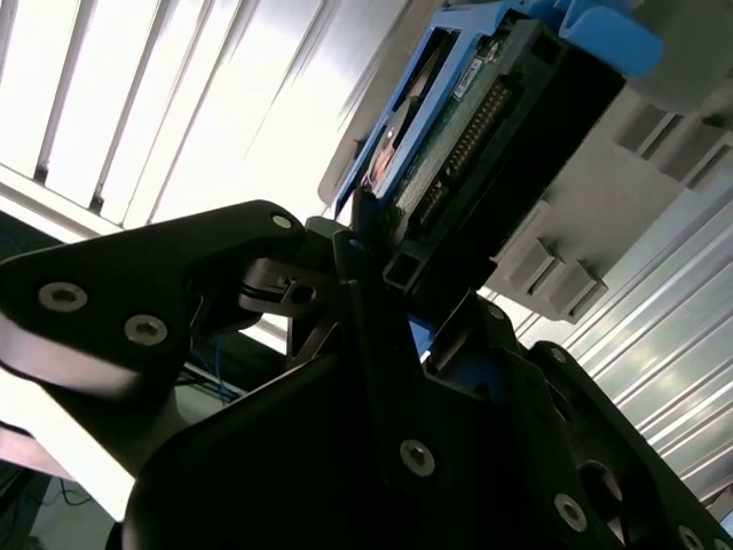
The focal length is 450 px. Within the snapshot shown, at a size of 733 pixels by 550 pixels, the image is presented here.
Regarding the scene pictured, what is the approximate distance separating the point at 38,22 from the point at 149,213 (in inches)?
4.94

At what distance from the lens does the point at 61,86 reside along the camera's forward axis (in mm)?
280

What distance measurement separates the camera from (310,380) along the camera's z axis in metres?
0.079

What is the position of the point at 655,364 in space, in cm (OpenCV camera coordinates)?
(23.5, 7.5, 36.4)

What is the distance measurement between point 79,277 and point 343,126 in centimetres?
23.3

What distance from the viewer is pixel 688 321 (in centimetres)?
34.3

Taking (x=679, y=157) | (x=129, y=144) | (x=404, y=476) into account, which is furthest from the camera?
(x=129, y=144)

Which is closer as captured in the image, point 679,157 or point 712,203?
point 679,157

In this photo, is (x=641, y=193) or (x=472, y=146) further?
(x=641, y=193)

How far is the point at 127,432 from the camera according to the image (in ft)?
0.218

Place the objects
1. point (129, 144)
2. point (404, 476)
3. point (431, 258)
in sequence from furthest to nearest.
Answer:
point (129, 144), point (431, 258), point (404, 476)

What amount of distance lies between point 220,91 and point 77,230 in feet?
0.504

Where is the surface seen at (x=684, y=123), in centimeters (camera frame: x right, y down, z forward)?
(18.2, -8.5, 25.6)

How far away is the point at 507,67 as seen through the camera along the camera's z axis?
10.2 cm

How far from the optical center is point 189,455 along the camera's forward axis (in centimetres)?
5.9

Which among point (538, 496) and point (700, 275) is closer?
point (538, 496)

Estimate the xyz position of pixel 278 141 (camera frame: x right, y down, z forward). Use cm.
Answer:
(-5.6, -8.5, 29.2)

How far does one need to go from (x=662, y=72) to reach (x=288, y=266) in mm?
123

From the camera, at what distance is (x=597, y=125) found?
27.0cm

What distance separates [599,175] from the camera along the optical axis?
0.284 m

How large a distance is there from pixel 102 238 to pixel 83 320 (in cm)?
1.9

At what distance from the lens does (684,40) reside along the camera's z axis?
5.04 inches

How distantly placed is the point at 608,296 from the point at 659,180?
9.1 cm
